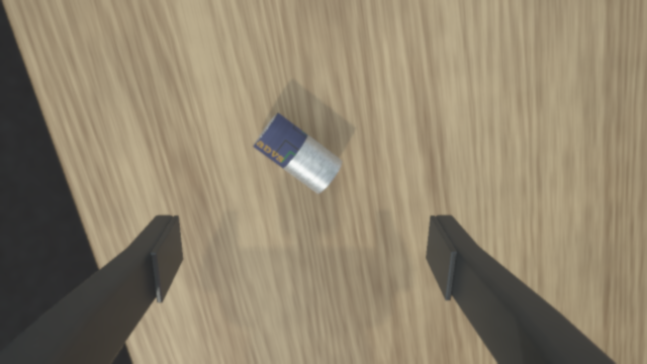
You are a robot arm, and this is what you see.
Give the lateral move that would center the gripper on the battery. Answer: Left: 0.5cm.
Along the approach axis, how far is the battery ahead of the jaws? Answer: 12.0cm.
